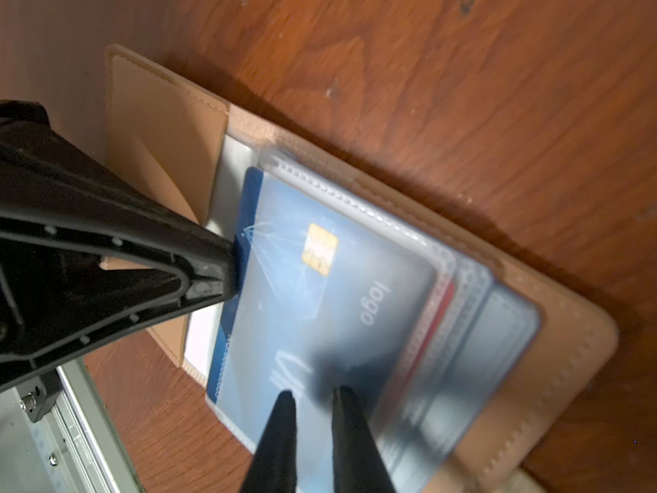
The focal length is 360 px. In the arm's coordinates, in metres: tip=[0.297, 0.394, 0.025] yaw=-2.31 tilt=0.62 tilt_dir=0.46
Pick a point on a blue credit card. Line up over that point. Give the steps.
Blue credit card: at (311, 314)
Going straight down, the gripper lands at: (336, 381)
Error right in the image: about -0.009 m
Error up in the image: about 0.016 m
Image right, in the arm's axes = (cos(yaw), sin(yaw)) = (cos(-2.31), sin(-2.31)) = (-0.674, -0.739)
Image up, in the arm's axes = (-sin(yaw), cos(yaw)) = (0.739, -0.674)
Move = error right * image right + error up * image up = -0.009 * (-0.674, -0.739) + 0.016 * (0.739, -0.674) = (0.018, -0.004) m
New position = tip + move = (0.297, 0.394) + (0.018, -0.004) = (0.315, 0.390) m
Length of the move = sqrt(0.018^2 + (-0.004)^2) = 0.018 m
Lined up before the move (within 0.02 m)? 0.018 < 0.02, so yes
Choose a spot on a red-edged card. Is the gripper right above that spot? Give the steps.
Red-edged card: at (441, 314)
Going straight down, the gripper lands at: (336, 381)
Error right in the image: about 0.027 m
Error up in the image: about 0.028 m
Image right, in the arm's axes = (cos(yaw), sin(yaw)) = (cos(-2.31), sin(-2.31)) = (-0.674, -0.739)
Image up, in the arm's axes = (-sin(yaw), cos(yaw)) = (0.739, -0.674)
Move = error right * image right + error up * image up = 0.027 * (-0.674, -0.739) + 0.028 * (0.739, -0.674) = (0.002, -0.039) m
New position = tip + move = (0.297, 0.394) + (0.002, -0.039) = (0.299, 0.355) m
Length of the move = sqrt(0.002^2 + (-0.039)^2) = 0.039 m
Lined up (within 0.02 m)? 0.039 >= 0.02, so no
